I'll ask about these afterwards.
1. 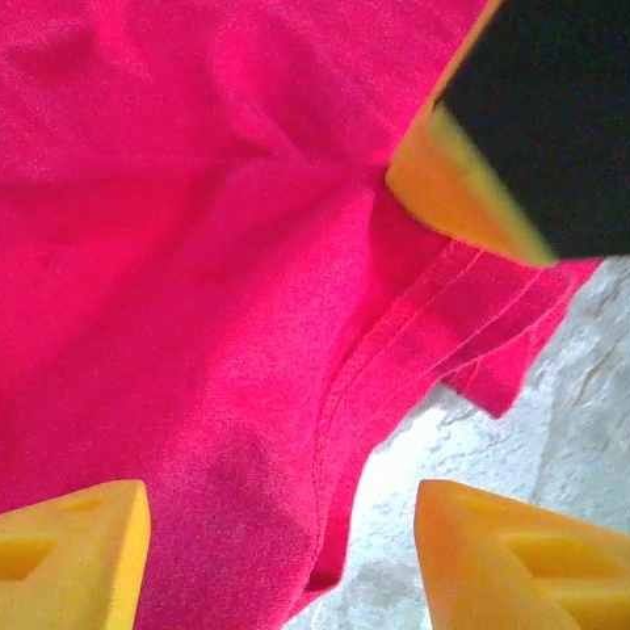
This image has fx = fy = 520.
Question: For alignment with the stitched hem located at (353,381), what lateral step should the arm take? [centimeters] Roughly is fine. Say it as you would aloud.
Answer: Two centimetres to the right.

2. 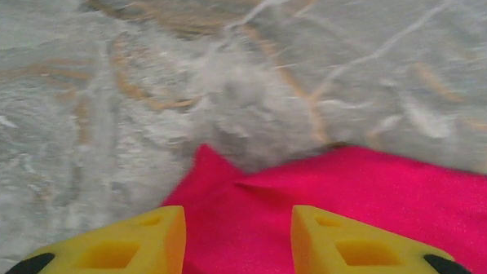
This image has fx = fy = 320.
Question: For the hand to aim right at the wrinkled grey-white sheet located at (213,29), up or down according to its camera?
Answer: Up.

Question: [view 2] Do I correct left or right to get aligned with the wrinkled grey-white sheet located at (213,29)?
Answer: Left.

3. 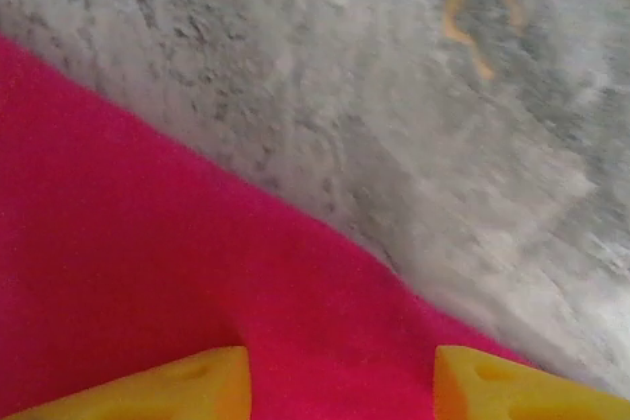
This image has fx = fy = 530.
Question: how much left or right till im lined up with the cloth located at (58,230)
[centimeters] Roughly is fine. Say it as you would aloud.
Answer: Four centimetres to the left.

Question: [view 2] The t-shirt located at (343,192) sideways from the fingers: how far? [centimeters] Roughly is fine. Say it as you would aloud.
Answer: Five centimetres to the right.

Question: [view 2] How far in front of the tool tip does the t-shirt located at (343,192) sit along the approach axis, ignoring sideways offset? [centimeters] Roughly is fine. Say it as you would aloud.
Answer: Five centimetres.

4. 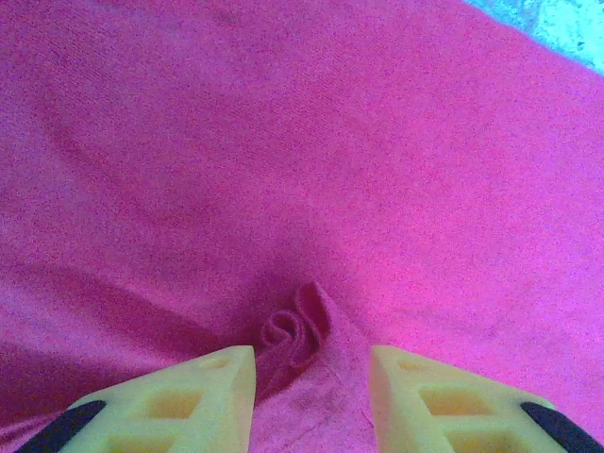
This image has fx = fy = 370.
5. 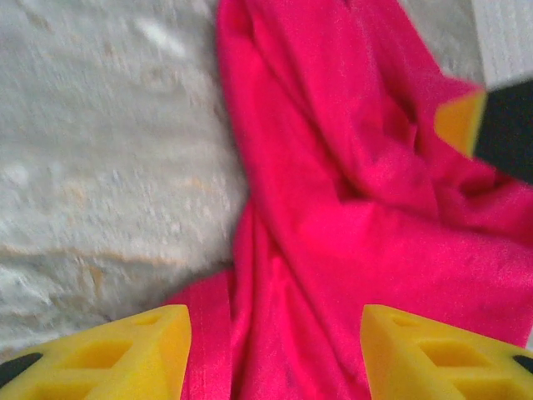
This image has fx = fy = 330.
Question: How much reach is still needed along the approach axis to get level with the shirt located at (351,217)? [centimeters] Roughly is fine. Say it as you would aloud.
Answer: Thirteen centimetres.

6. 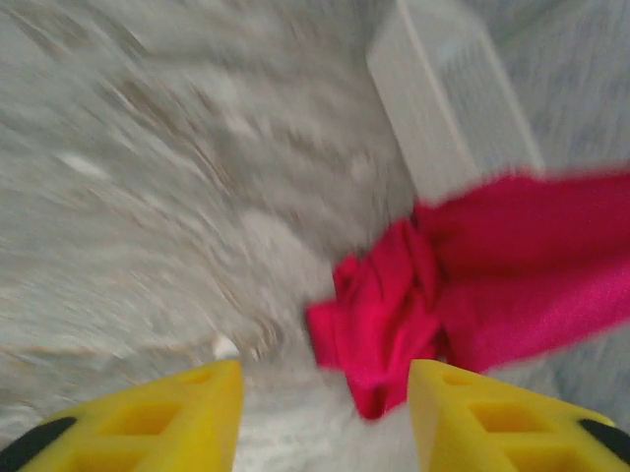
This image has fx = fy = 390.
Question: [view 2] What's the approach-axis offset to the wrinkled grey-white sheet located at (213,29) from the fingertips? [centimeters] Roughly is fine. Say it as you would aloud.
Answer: Nine centimetres.

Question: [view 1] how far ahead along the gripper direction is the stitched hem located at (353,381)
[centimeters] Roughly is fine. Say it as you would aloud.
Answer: Five centimetres.

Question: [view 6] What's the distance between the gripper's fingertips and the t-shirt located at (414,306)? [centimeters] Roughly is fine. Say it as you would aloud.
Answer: Thirty-two centimetres.

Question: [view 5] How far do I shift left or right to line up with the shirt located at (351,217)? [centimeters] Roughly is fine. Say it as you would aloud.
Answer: Five centimetres to the right.

